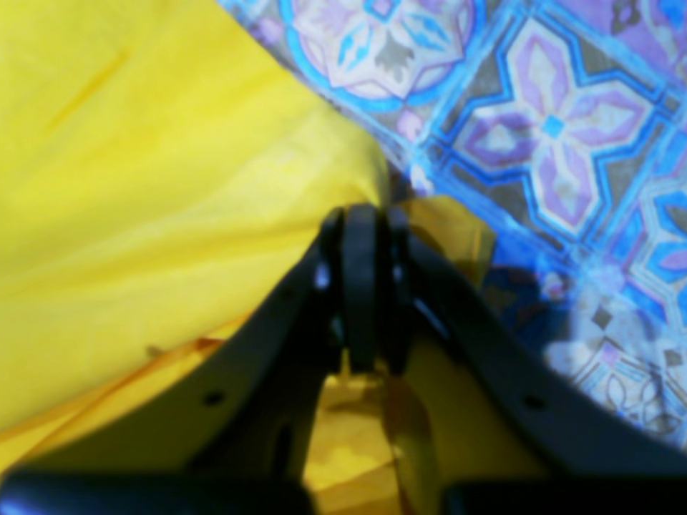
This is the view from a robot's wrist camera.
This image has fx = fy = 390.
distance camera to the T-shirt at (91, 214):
0.155m
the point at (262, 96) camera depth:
0.156m
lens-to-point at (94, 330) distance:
0.152m
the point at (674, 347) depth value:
0.156m
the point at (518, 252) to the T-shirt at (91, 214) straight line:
0.169m
